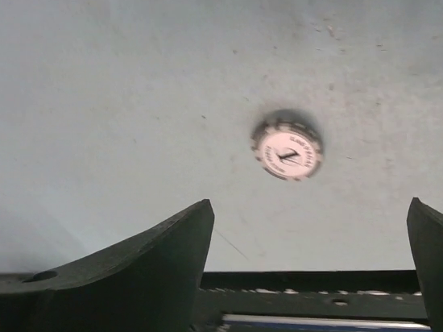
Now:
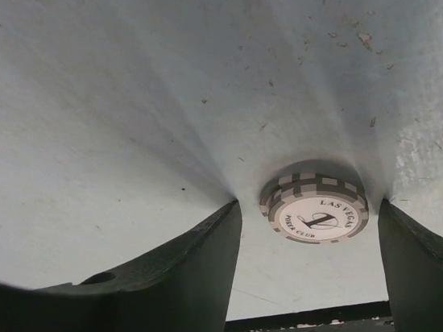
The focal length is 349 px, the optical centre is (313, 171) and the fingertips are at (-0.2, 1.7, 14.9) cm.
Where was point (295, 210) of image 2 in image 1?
[274, 142]
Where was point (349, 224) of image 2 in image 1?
[308, 163]
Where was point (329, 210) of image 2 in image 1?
[296, 147]
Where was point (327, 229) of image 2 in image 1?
[293, 165]
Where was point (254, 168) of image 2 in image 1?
[253, 108]
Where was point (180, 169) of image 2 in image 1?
[206, 100]
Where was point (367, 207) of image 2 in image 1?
[323, 152]
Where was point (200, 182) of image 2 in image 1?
[216, 113]
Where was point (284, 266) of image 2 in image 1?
[258, 209]
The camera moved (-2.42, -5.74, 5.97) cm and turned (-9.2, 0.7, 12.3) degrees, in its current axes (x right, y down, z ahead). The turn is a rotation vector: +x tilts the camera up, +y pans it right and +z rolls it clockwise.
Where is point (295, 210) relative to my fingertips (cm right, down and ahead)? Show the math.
In image 1: (274, 142)
Lens distortion: small
Corrected for the turn = (274, 142) rotated by (9.2, -0.7, -12.3) degrees = (257, 94)
Disparity in y = 94 - 210 = -116 px
Pixels from centre = 94 - 171 = -77 px
Depth = (focal length * move down - pixels from centre * move ahead) / disparity = (349 * (-5.74) - (-77) * 5.97) / (-116) = (-2003.26 - (-459.69)) / (-116) = -1543.57 / (-116) = 13.3 cm
Right of the camera = (x - centre x) * depth / focal length = (295 - 313) * 13.3 / 349 = -0.7 cm
Down from the camera = (y - centre y) * depth / focal length = (210 - 171) * 13.3 / 349 = 1.5 cm
Offset = (right, down, depth) - fingertips = (-0.7, 1.5, 13.3) - (-0.2, 1.7, 14.9) = (-0.5, -0.2, -1.6) cm
Between the fingers? maybe
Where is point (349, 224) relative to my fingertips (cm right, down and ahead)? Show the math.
In image 1: (308, 163)
Lens distortion: small
Corrected for the turn = (308, 163) rotated by (9.2, -0.7, -12.3) degrees = (296, 108)
Disparity in y = 108 - 224 = -116 px
Pixels from centre = 108 - 171 = -63 px
Depth = (focal length * move down - pixels from centre * move ahead) / disparity = (349 * (-5.74) - (-63) * 5.97) / (-116) = (-2003.26 - (-376.11)) / (-116) = -1627.15 / (-116) = 14.0 cm
Right of the camera = (x - centre x) * depth / focal length = (349 - 313) * 14.0 / 349 = 1.4 cm
Down from the camera = (y - centre y) * depth / focal length = (224 - 171) * 14.0 / 349 = 2.1 cm
Offset = (right, down, depth) - fingertips = (1.4, 2.1, 14.0) - (-0.2, 1.7, 14.9) = (1.6, 0.4, -0.9) cm
Between the fingers? yes
